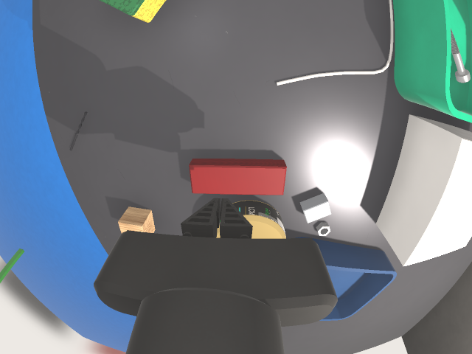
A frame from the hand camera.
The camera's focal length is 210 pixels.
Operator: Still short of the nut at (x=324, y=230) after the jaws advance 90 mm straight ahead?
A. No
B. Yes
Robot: A.
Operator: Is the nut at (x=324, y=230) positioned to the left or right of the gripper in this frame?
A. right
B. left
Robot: A.
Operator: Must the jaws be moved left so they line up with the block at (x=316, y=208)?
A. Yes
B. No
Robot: B.
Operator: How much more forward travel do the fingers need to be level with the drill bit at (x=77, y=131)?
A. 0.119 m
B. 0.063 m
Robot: B.
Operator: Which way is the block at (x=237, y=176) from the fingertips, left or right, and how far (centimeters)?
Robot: 1.4 cm to the right
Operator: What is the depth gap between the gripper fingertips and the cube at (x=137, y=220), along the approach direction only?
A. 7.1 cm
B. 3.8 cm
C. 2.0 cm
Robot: B.
